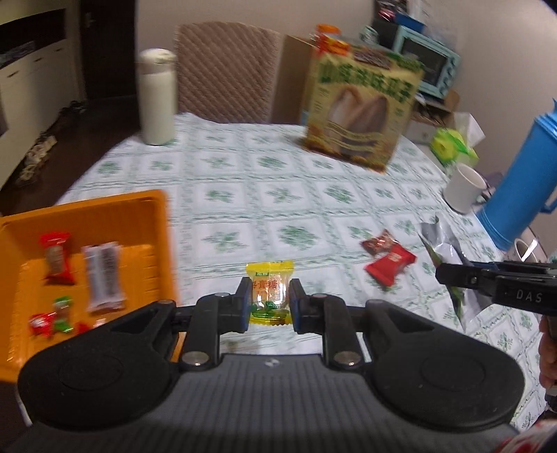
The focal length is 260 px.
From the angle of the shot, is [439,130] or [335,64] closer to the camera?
[335,64]

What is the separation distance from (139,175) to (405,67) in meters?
0.491

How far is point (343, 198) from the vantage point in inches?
17.00

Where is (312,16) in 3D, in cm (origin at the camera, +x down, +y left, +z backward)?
(-99.6, -19.7, -97.1)

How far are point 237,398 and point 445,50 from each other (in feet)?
4.925

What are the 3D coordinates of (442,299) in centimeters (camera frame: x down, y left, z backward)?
(11.6, -25.2, -30.9)

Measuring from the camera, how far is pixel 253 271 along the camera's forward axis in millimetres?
149

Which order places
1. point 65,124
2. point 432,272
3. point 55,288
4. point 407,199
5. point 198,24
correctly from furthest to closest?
point 65,124 → point 198,24 → point 407,199 → point 432,272 → point 55,288

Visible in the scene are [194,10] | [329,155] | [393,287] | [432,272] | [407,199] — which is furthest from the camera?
[194,10]

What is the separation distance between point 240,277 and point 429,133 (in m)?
1.343

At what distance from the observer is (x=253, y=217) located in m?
0.367

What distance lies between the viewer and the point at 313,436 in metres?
0.036

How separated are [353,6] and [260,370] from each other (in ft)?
4.935

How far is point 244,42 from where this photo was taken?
0.881 m

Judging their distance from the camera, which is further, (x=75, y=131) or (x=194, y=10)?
(x=75, y=131)

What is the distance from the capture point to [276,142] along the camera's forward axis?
524 mm

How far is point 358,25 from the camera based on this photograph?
101.6 centimetres

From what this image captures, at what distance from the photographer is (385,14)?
883 mm

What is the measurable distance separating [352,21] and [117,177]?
132.7 cm

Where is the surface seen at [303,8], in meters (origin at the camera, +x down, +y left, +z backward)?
(-1.021, -0.154, -0.938)

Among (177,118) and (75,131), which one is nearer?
(177,118)

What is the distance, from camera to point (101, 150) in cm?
165.4

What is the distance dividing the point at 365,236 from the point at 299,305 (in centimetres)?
29.9
